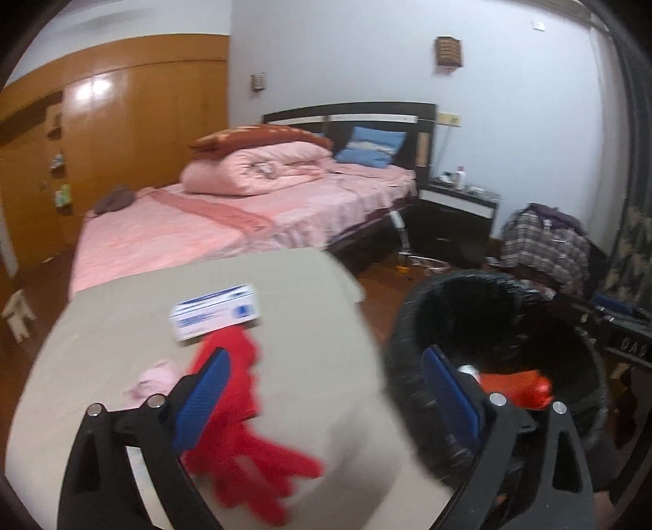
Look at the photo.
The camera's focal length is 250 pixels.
Is the distance from the camera to the surface at 481,363 greater than the distance to the surface at 247,196? (Y/N) N.
What's the additional depth of the surface at 393,105 compared with the beige table at 122,326? (Unit: centimeters) Roughly is fine. Leave out the unit. Not visible? Then just say 'None'. 122
